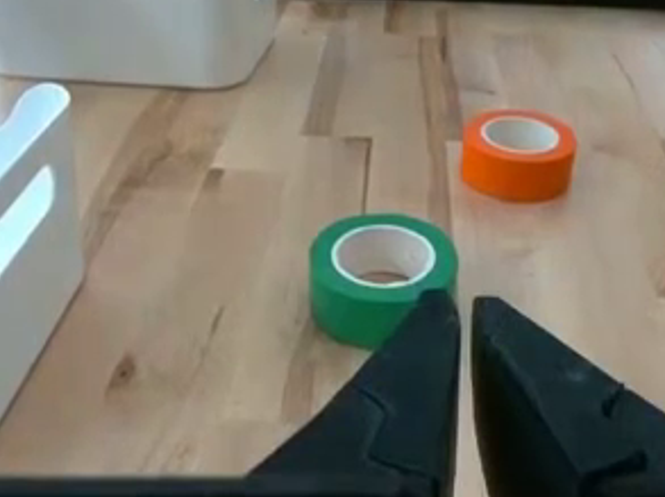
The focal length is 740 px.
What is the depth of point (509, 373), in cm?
8.1
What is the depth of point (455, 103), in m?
0.491
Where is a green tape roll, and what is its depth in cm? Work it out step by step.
Location: (382, 246)
Opposite edges: (313, 314), (437, 227)
Span in the image = √((437 - 313)² + (314 - 227)²) = 151 px
Actual span ≈ 6.5 cm
Depth = focal length · actual span / span in the image = 740 · 6.5 / 151 = 31.9 cm
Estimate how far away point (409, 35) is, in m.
0.600
